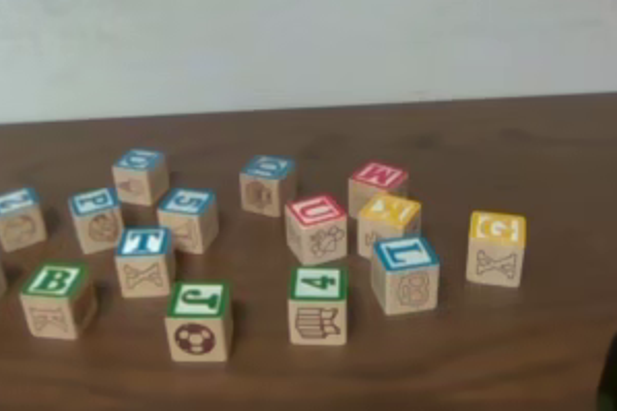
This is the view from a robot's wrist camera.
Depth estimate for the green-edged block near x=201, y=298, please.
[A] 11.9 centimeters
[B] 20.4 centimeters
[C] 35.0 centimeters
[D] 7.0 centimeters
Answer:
C
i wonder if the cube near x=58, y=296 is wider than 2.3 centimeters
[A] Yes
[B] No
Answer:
A
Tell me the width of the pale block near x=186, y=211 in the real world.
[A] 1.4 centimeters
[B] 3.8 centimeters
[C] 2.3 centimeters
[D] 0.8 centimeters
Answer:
B
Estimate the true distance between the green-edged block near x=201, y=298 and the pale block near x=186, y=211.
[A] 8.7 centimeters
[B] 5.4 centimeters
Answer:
A
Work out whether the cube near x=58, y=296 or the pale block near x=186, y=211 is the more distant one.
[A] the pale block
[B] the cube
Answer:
A
